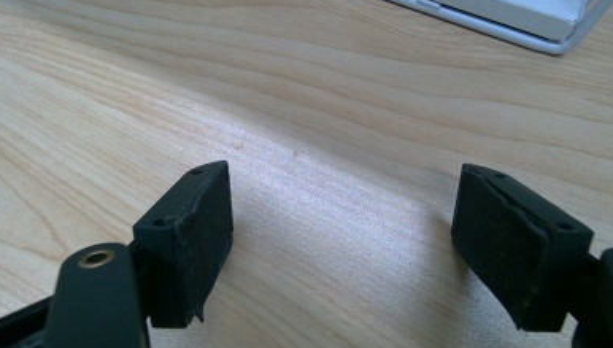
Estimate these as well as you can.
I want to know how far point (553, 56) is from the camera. 5.5 in
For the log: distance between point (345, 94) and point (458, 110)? 1.7 in
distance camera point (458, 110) 5.0 in
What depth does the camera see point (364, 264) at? 4.0 in
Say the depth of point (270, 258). 4.0 in
